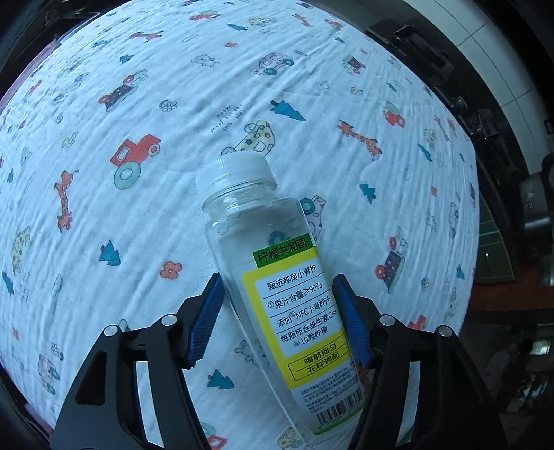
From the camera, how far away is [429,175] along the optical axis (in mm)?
206

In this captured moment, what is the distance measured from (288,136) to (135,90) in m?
0.146

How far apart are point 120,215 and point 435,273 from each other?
28.6 cm

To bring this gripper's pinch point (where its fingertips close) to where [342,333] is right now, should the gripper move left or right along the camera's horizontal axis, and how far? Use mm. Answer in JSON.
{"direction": "right", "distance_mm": 28}

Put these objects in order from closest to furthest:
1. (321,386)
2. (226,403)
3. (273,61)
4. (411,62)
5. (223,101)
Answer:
(321,386)
(226,403)
(223,101)
(273,61)
(411,62)

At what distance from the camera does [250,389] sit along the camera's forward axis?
112 mm

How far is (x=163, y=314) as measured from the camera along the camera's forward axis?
10.9 centimetres

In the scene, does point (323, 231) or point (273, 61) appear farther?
point (273, 61)

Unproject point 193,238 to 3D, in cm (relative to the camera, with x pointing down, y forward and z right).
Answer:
(0.9, 12.4, -5.2)

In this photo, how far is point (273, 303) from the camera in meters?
0.076

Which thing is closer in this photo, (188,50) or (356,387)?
(356,387)

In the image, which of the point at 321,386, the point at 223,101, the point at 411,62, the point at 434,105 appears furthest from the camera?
the point at 411,62

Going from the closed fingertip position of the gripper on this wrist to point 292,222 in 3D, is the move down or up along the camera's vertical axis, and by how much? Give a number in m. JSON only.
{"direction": "up", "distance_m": 0.035}

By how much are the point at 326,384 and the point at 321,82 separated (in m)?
0.245

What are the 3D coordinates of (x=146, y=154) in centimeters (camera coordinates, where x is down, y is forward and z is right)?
(-4.8, 12.4, -9.2)

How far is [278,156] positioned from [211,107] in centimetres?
6.8

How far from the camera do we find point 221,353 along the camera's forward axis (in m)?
0.113

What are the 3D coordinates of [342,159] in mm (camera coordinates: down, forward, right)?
(-54, 167, 53)

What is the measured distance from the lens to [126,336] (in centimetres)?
6.2

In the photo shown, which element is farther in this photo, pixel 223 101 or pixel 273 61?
pixel 273 61

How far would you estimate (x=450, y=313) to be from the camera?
0.181 m

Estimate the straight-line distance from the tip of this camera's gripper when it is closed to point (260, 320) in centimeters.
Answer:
5.7

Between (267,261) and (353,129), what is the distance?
16.2cm

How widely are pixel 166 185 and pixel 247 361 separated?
126 millimetres

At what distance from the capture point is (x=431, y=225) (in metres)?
0.190

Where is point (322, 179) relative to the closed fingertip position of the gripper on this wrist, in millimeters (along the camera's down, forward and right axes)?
(-68, 27, 33)

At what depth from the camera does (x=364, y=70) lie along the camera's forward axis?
21.6cm
